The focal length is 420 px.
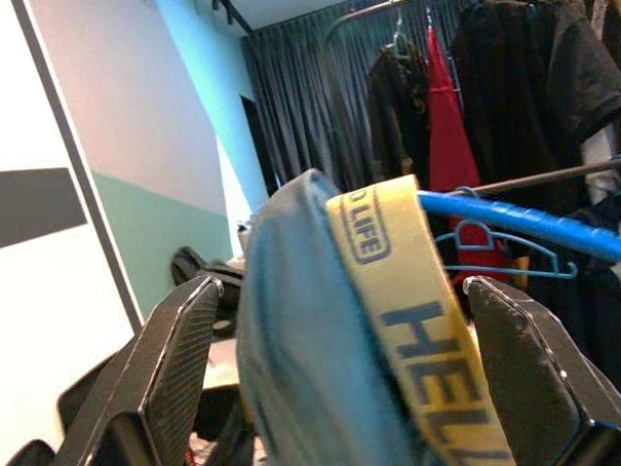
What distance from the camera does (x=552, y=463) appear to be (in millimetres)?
69

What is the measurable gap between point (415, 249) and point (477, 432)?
2.05 inches

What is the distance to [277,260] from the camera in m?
0.123

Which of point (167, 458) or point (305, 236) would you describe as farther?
point (305, 236)

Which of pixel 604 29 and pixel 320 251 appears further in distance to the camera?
pixel 604 29

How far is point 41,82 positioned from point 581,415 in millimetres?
1639

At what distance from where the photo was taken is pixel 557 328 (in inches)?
3.18

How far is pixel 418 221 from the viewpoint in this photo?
117mm

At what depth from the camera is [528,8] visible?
2.973ft

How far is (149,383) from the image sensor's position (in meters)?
0.070

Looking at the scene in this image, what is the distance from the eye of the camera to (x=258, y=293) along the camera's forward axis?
0.120m

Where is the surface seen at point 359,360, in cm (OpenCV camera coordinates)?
(1.4, 3.5, 11.4)

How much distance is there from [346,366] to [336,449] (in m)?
0.027

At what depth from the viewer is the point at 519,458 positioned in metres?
0.080

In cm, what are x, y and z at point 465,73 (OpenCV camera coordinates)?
(37.0, -38.2, 98.0)

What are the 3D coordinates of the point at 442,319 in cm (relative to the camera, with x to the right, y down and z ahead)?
(3.5, 2.3, 10.8)

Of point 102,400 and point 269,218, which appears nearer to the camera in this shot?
point 102,400

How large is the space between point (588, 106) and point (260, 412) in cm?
94.2

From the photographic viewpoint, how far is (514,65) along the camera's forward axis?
913mm

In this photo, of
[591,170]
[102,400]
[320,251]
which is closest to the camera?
[102,400]

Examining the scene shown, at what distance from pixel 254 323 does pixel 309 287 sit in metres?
0.019

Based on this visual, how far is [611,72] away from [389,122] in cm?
44.1

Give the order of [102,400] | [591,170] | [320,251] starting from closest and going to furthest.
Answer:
1. [102,400]
2. [320,251]
3. [591,170]
